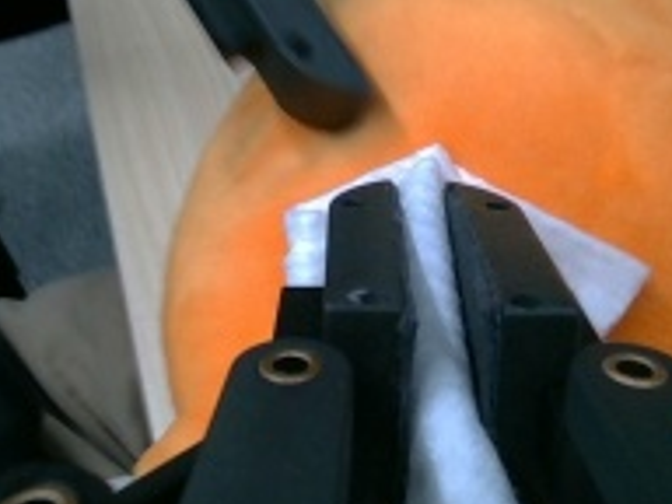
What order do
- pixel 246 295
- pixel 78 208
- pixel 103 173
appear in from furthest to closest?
pixel 78 208
pixel 103 173
pixel 246 295

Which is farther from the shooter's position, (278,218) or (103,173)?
(103,173)

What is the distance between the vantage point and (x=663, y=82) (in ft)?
0.37

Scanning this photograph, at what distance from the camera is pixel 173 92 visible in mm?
296

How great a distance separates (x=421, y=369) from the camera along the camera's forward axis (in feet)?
0.28

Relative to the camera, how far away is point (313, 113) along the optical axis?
0.12 meters

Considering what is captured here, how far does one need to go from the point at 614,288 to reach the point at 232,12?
2.81 inches

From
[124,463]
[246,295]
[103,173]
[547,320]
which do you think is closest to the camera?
[547,320]

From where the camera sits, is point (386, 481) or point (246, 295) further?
point (246, 295)

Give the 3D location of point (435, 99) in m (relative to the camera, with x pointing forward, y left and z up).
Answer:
(0.124, -0.016, 0.025)

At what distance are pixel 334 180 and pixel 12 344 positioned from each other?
270 millimetres

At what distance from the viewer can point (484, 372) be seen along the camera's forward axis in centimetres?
7.8

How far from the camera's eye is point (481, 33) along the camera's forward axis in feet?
0.40

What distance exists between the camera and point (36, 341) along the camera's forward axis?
1.133ft

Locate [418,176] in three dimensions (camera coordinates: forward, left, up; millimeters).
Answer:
(118, -13, 12)

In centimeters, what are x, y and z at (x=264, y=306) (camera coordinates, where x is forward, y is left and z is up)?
(10.7, 1.0, -0.7)

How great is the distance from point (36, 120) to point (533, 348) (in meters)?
1.52

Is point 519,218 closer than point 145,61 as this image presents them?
Yes

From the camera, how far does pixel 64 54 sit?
61.14 inches

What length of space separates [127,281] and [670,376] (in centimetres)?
20.3

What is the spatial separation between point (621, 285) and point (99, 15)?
311 millimetres

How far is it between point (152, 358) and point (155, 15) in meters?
0.17

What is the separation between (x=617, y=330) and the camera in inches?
3.71
